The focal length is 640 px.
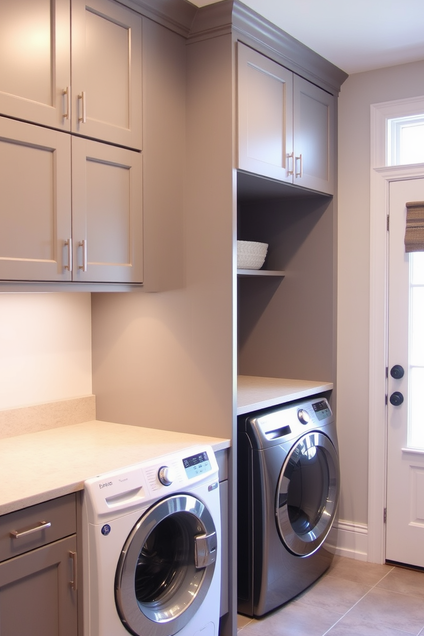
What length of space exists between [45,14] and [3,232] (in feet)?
2.41

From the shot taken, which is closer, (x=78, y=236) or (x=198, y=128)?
(x=78, y=236)

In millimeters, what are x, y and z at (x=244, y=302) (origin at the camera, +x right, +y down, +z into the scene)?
(187, -87, 3678)

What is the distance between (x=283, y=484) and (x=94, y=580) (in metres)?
1.10

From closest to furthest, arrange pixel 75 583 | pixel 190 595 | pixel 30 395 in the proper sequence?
pixel 75 583 → pixel 190 595 → pixel 30 395

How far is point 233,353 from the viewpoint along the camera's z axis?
260 centimetres

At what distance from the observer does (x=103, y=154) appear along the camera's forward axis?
2.29 m

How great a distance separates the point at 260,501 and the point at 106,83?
5.76 feet

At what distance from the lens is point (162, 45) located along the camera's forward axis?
2.56 metres

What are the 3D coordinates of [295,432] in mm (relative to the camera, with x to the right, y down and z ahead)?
(379, 518, 2903)

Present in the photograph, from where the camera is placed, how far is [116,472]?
6.62ft

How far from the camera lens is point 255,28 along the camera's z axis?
2706 mm

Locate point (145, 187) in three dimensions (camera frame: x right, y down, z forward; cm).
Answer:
(-26, -51, 251)

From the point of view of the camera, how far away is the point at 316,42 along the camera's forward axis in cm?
303

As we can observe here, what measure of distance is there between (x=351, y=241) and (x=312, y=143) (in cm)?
57

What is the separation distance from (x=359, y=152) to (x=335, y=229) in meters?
0.42

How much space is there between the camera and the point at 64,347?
9.32 feet

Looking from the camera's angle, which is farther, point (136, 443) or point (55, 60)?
point (136, 443)

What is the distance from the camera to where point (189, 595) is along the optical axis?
2264 millimetres

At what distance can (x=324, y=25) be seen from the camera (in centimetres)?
284

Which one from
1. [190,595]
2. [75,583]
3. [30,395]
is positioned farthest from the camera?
[30,395]

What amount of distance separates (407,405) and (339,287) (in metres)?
0.72

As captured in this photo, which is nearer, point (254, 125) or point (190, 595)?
point (190, 595)
